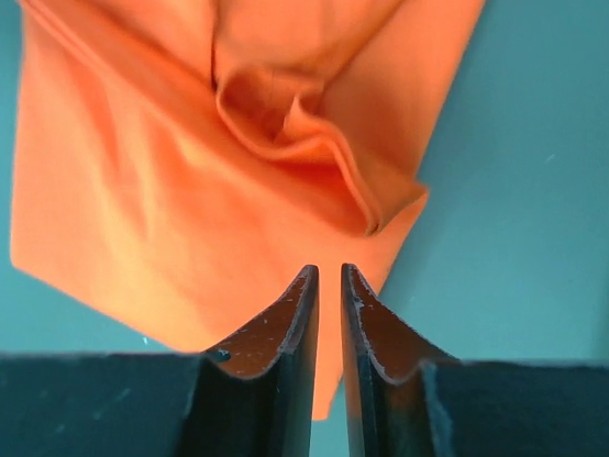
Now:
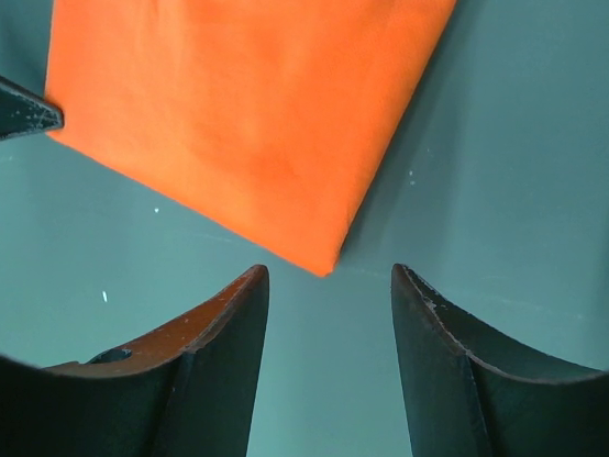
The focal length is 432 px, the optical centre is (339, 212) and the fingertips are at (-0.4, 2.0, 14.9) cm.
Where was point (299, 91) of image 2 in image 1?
[285, 260]
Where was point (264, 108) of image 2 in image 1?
[250, 272]
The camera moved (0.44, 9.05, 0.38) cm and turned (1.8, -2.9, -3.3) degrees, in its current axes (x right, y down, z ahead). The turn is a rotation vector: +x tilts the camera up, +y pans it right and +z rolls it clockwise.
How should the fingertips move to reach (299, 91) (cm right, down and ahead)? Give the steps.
Same point in image 1: (285, 260)
Lens distortion: small
Without the rotation = (285, 260) rotated by (-1.8, 2.9, 3.3) degrees = (304, 271)
Parallax in y = 271 - 91 = 180 px
Pixels from centre = 271 - 212 = 59 px
Depth = (focal length * move down - pixels from centre * move ahead) / parallax = (432 * 9.05 - 59 * 0.38) / 180 = (3909.6 - 22.42) / 180 = 3887.18 / 180 = 21.6 cm
Right of the camera = (x - centre x) * depth / focal length = (299 - 339) * 21.6 / 432 = -2.0 cm
Down from the camera = (y - centre y) * depth / focal length = (91 - 212) * 21.6 / 432 = -6.1 cm
From the fingertips = (right, down, depth) - fingertips = (-2.0, -6.1, 21.6) - (-0.4, 2.0, 14.9) = (-1.6, -8.1, 6.7) cm
If I closed now, would that point be between the fingertips? no
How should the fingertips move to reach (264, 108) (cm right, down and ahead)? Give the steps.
Same point in image 1: (250, 272)
Lens distortion: small
Without the rotation = (250, 272) rotated by (-1.8, 2.9, 3.3) degrees = (269, 281)
Parallax in y = 281 - 108 = 173 px
Pixels from centre = 281 - 212 = 69 px
Depth = (focal length * move down - pixels from centre * move ahead) / parallax = (432 * 9.05 - 69 * 0.38) / 173 = (3909.6 - 26.22) / 173 = 3883.38 / 173 = 22.4 cm
Right of the camera = (x - centre x) * depth / focal length = (264 - 339) * 22.4 / 432 = -3.9 cm
Down from the camera = (y - centre y) * depth / focal length = (108 - 212) * 22.4 / 432 = -5.4 cm
From the fingertips = (right, down, depth) - fingertips = (-3.9, -5.4, 22.4) - (-0.4, 2.0, 14.9) = (-3.5, -7.4, 7.5) cm
If I closed now, would that point be between the fingertips? no
